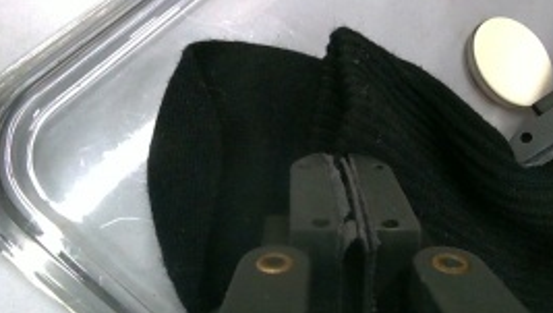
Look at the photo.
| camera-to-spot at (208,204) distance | 99 millimetres. |
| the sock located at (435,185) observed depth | 109 millimetres. |
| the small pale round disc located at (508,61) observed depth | 156 millimetres. |
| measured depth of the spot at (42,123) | 113 millimetres. |
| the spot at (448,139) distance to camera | 109 millimetres. |
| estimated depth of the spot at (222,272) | 97 millimetres. |
